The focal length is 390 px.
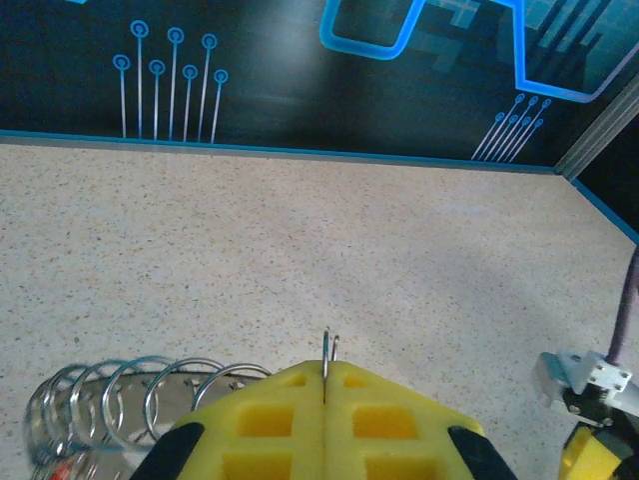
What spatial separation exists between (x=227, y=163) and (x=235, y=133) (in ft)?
0.223

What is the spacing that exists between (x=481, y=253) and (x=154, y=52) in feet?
1.587

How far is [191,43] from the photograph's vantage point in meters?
0.440

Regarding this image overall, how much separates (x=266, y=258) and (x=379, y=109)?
0.325 metres

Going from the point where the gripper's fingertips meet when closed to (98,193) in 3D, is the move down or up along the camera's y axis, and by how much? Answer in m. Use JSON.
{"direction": "up", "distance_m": 0.082}

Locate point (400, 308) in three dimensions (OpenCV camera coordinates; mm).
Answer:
(89, 75, 423)

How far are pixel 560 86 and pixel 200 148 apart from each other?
2.087ft

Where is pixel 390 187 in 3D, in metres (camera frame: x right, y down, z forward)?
(0.107, -0.078, 0.583)

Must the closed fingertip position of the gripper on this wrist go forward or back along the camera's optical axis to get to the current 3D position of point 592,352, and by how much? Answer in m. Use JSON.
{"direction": "forward", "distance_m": 0.153}

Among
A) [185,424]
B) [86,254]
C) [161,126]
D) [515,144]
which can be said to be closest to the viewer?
[185,424]

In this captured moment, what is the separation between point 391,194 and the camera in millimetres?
571

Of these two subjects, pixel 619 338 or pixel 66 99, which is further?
pixel 66 99

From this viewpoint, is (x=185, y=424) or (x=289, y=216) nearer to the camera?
(x=185, y=424)

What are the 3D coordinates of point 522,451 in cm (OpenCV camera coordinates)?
(18.5, 19.2, 34.9)

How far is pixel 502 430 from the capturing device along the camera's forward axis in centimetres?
35.7

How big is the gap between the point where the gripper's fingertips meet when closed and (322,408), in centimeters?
2.5

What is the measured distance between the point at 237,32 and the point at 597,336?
1.910ft

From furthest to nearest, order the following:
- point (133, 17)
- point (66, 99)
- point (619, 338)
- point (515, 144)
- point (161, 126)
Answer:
1. point (515, 144)
2. point (161, 126)
3. point (66, 99)
4. point (133, 17)
5. point (619, 338)

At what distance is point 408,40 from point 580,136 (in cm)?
52.3

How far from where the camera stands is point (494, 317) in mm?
459

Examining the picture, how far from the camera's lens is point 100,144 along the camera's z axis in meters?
0.466

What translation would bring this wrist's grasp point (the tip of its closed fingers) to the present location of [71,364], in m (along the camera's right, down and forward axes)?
(-0.182, 0.057, 0.188)

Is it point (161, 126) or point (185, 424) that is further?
point (161, 126)

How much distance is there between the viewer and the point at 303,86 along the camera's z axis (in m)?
0.528

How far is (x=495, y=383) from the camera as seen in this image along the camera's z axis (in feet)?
1.289

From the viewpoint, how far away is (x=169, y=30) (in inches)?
16.68

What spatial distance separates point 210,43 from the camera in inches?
17.63
